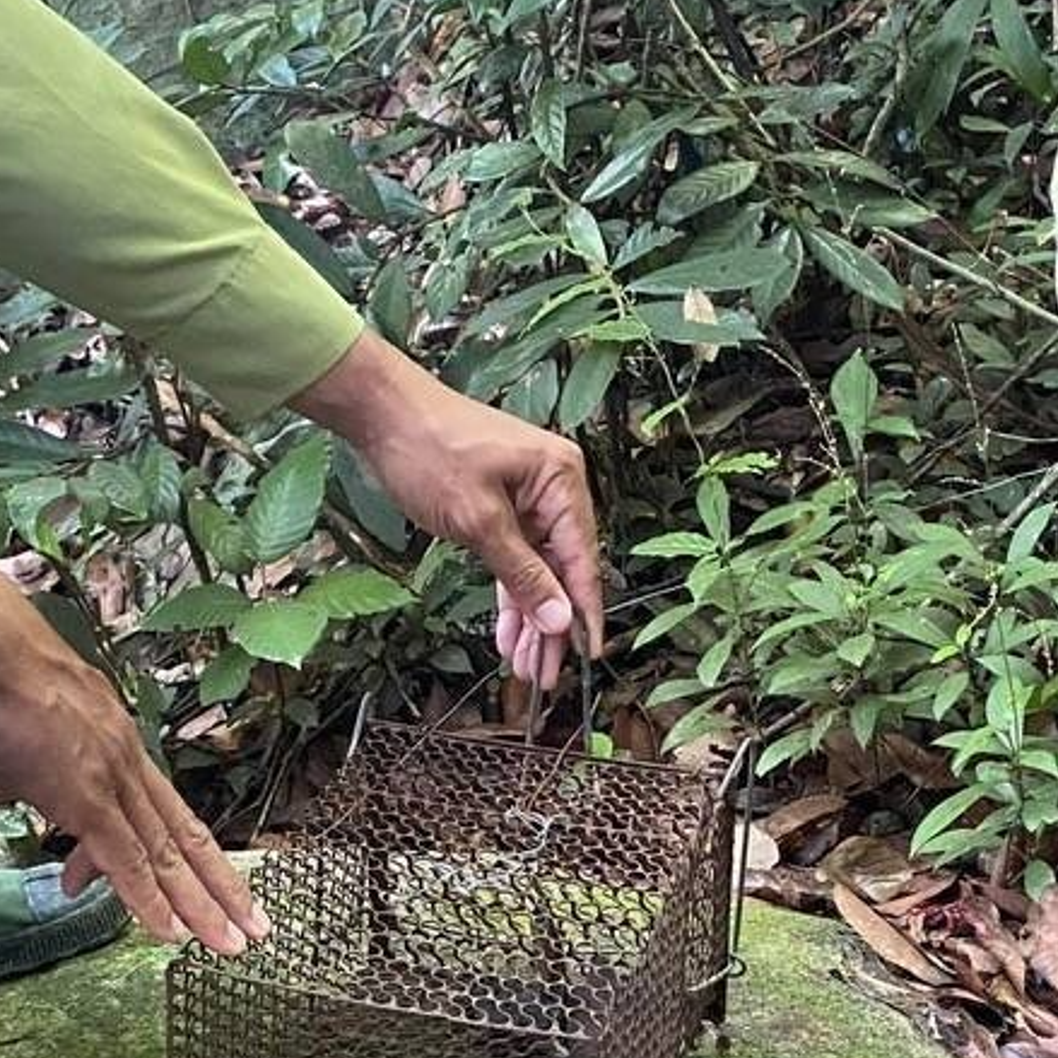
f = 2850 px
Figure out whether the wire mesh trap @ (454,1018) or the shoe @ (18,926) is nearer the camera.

Looks like the wire mesh trap.

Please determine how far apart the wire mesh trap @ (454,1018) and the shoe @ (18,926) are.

The distance is about 1.3 feet.

